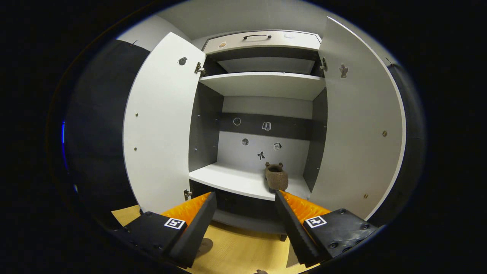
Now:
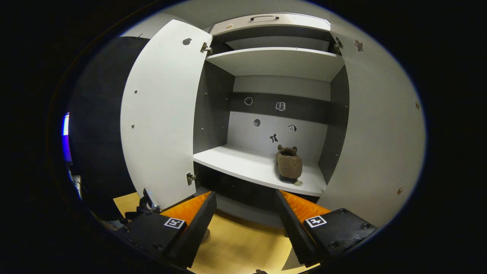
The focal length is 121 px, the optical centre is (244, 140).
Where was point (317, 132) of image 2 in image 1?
[300, 148]
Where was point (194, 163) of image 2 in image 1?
[190, 180]
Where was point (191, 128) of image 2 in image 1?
[186, 148]
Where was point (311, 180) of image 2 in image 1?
[296, 190]
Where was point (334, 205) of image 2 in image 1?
hidden
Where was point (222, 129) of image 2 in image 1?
[212, 148]
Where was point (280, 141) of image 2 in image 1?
[267, 158]
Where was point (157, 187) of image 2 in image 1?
[157, 201]
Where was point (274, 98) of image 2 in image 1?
[261, 119]
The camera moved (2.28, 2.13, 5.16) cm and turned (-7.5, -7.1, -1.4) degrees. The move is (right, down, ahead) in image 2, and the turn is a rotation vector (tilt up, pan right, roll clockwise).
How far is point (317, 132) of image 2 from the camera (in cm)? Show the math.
Same point in image 1: (300, 148)
Lens distortion: too large to triangulate
Estimated depth ≈ 48.2 cm
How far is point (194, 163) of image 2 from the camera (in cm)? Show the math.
Same point in image 1: (190, 180)
Lens distortion: too large to triangulate
Estimated depth ≈ 45.6 cm
